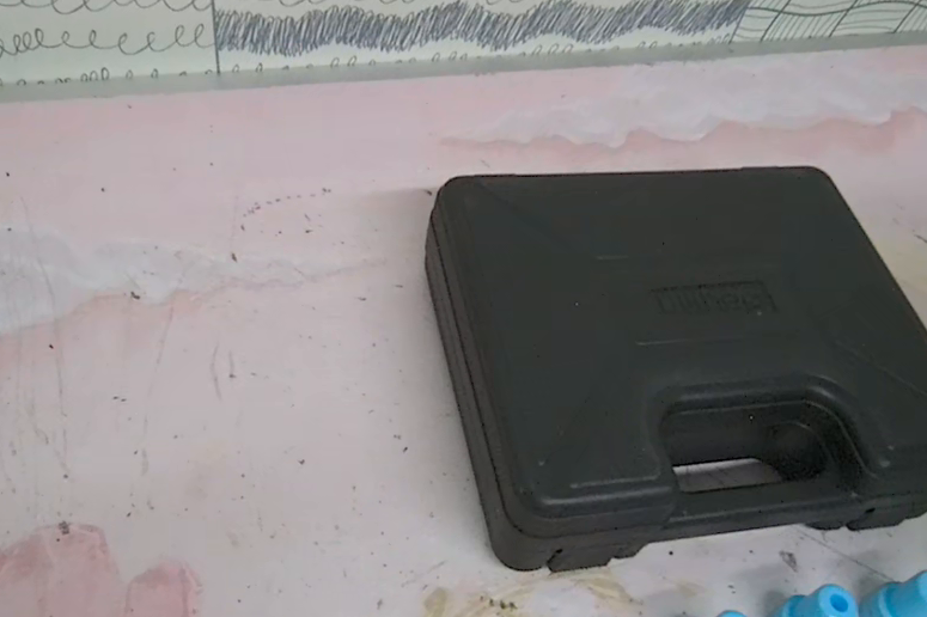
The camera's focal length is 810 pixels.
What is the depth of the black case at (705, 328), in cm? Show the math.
True size ≈ 18.3 cm
Opposite edges: (683, 172), (734, 529)
Apparent size = √((734 − 683)² + (529 − 172)²) = 361 px
Distance from the camera = focal length × true size ÷ apparent size = 810 × 18.3 ÷ 361 = 41.1 cm
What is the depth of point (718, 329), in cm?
37.5
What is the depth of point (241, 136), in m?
0.501
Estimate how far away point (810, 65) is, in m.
0.631
